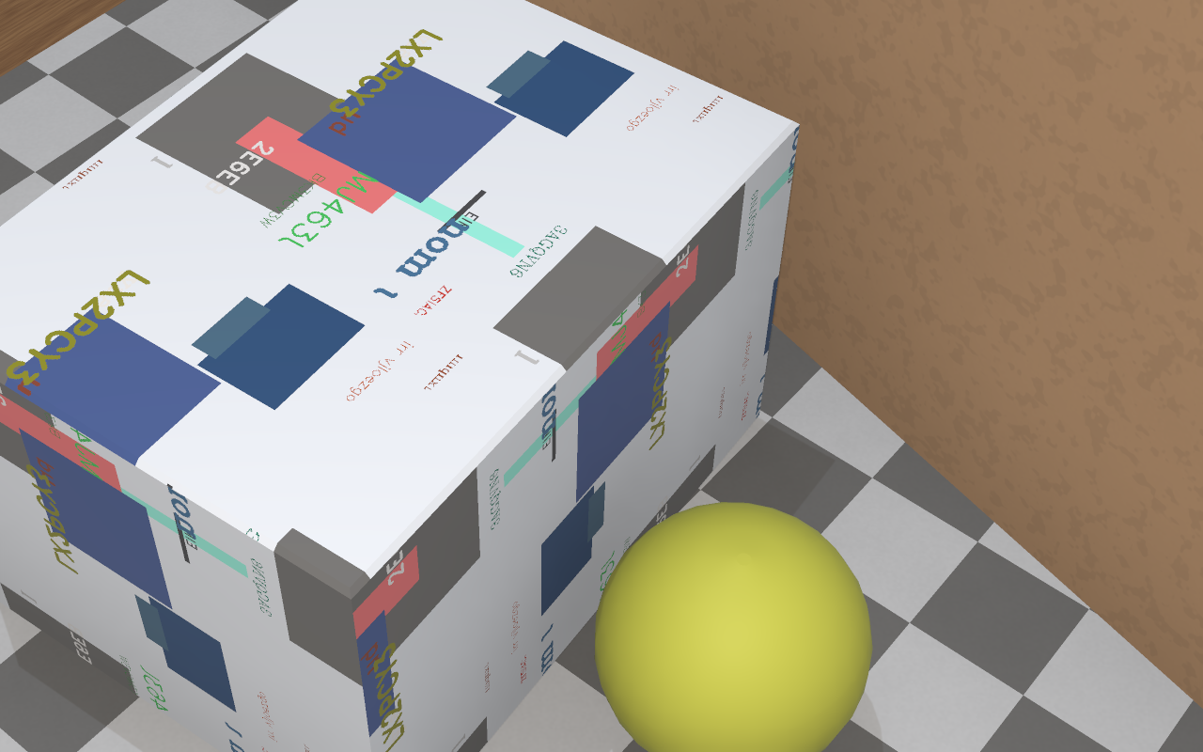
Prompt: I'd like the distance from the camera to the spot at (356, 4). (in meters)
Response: About 0.285m.

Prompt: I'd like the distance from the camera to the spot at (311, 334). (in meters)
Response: About 0.240m.

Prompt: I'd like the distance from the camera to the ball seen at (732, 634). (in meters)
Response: About 0.247m.

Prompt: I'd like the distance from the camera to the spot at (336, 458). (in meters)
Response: About 0.226m.

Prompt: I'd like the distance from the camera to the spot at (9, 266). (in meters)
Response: About 0.246m.

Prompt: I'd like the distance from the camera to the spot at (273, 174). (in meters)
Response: About 0.259m.

